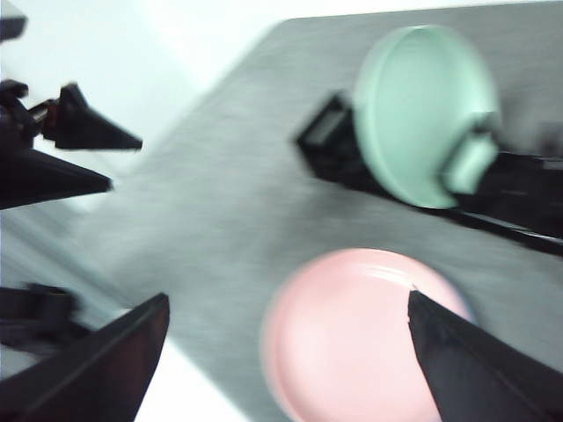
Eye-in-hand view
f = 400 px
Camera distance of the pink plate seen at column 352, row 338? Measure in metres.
0.424
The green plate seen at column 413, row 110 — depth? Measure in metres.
0.453
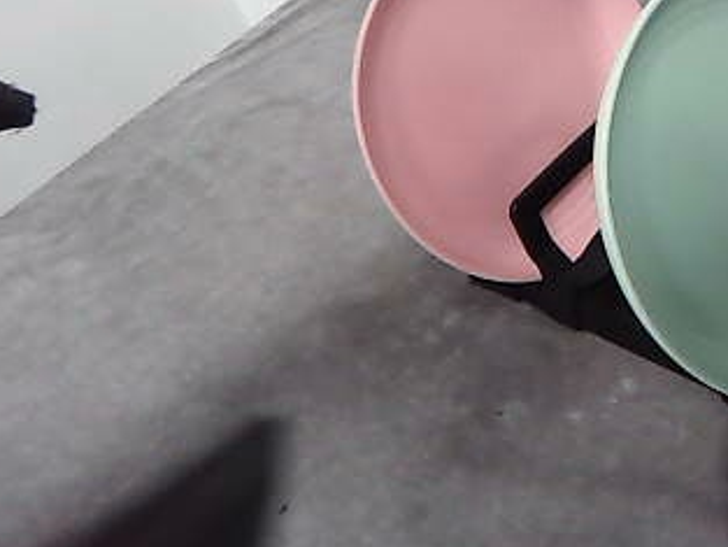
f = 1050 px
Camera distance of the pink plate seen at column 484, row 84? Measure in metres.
0.583
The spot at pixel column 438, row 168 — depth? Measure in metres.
0.567
